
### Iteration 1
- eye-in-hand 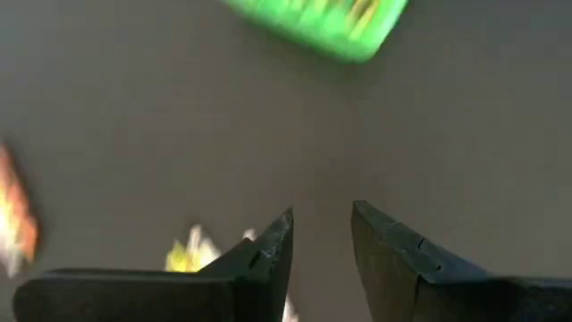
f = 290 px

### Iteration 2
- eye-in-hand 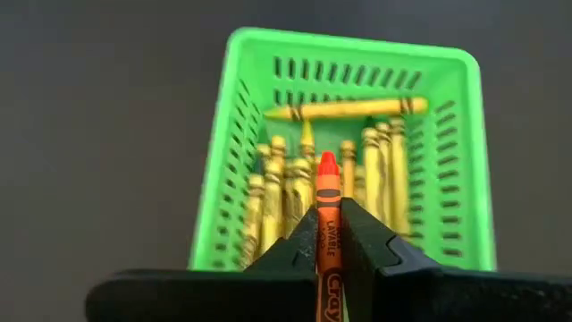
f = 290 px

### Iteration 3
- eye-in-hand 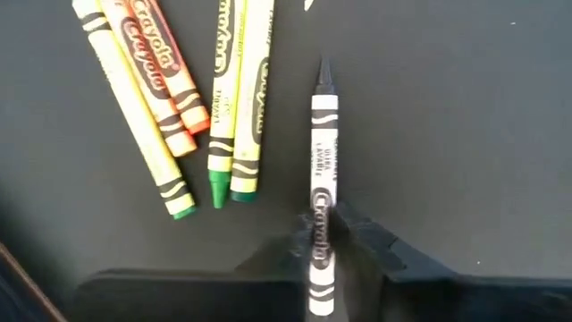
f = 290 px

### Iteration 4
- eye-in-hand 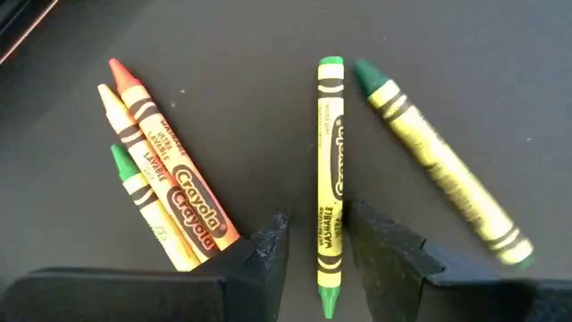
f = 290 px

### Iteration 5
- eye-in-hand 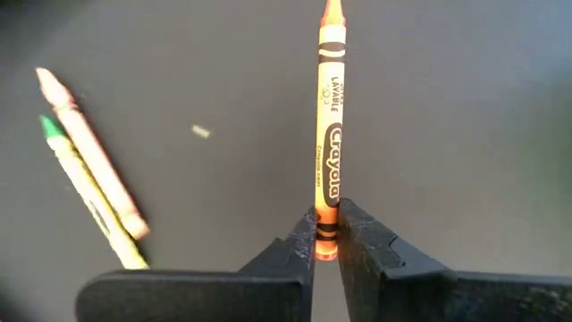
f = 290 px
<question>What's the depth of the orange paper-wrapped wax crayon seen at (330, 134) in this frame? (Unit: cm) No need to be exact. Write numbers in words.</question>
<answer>Nine centimetres.</answer>
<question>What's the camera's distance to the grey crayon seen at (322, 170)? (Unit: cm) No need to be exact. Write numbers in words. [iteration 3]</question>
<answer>Ten centimetres.</answer>
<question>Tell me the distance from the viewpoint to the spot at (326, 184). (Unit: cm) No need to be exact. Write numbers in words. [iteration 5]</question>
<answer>Nine centimetres.</answer>
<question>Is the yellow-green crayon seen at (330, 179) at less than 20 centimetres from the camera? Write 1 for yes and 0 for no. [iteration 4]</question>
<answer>1</answer>
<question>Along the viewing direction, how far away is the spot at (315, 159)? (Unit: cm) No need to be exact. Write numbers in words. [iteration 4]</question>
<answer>Eleven centimetres.</answer>
